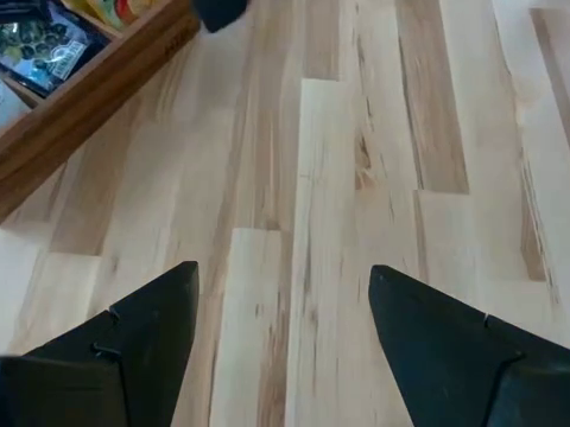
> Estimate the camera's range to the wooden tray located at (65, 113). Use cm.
26.4 centimeters.
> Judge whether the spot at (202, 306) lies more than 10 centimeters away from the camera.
Yep.
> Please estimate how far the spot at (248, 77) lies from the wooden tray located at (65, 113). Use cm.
15.0 centimeters.
